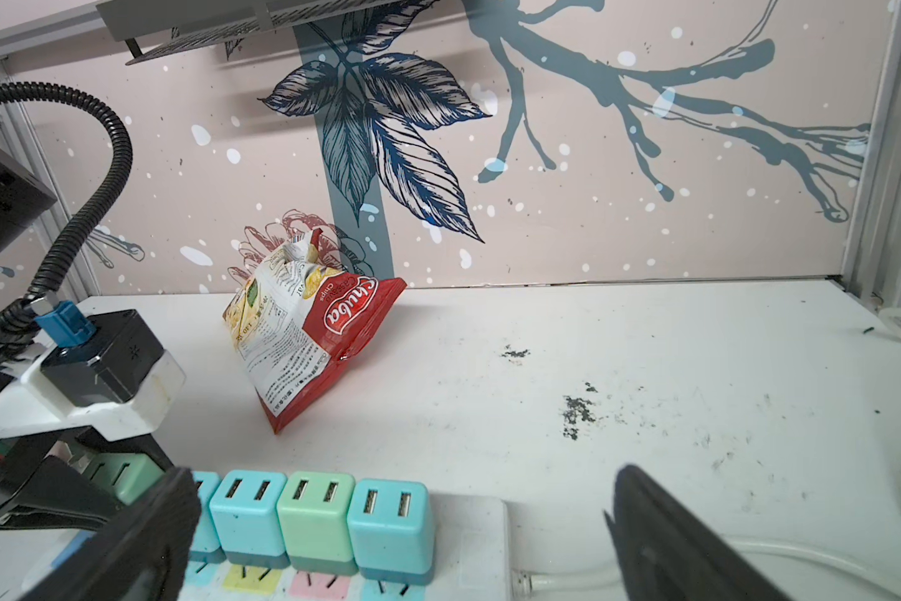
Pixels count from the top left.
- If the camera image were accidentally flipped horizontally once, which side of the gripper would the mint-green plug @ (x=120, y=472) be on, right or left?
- Right
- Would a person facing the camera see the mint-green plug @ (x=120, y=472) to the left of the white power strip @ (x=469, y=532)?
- No
